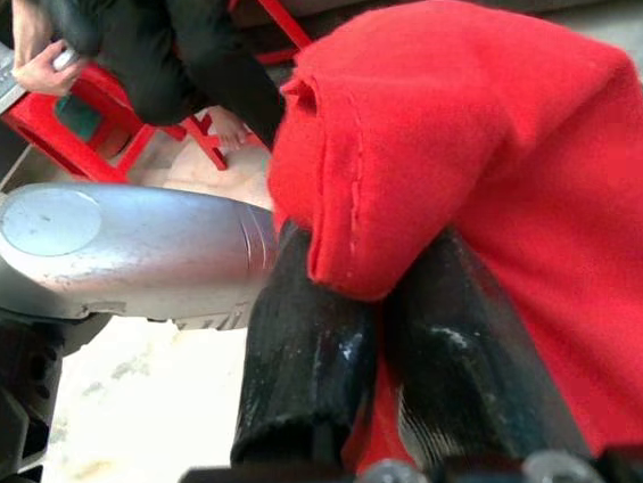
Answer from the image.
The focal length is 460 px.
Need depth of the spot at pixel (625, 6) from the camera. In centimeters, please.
Looks like 85.5 centimeters.
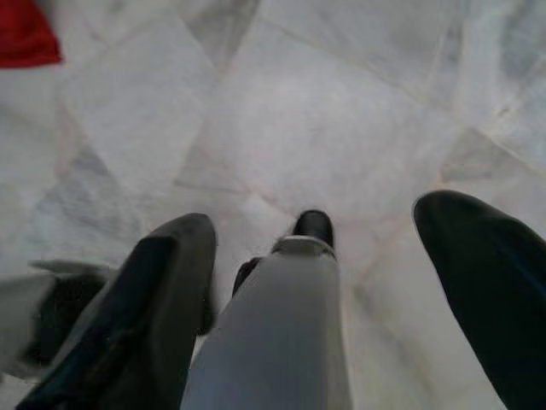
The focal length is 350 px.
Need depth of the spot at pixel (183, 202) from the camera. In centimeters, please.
Looks like 65.2 centimeters.
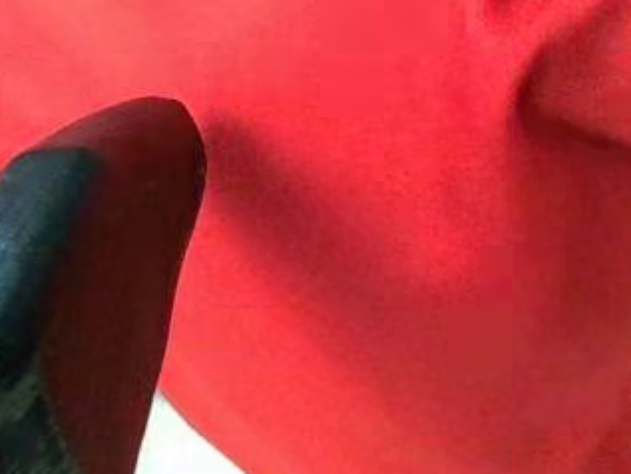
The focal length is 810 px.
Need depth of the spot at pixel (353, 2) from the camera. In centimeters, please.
Looks like 9.5 centimeters.
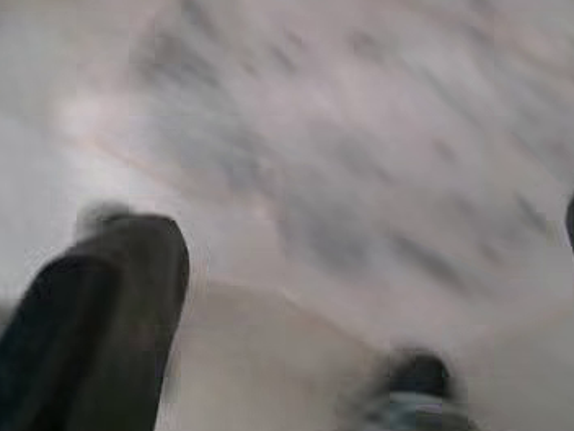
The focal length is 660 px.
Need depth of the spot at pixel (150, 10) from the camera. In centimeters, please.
Looks like 68.6 centimeters.
